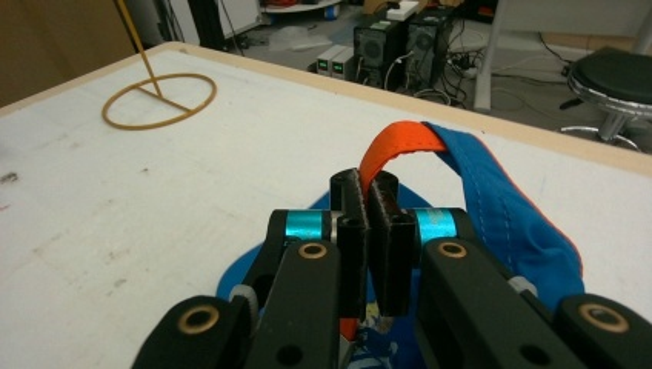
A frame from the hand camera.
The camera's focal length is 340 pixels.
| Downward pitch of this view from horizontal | 43 degrees |
